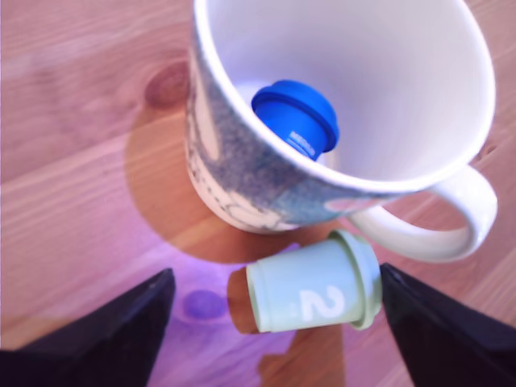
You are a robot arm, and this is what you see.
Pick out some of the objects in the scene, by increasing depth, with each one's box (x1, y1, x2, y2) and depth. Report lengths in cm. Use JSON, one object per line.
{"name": "white patterned mug", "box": [186, 0, 497, 262], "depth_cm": 12.1}
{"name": "blue plastic cup", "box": [252, 80, 339, 160], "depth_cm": 12.6}

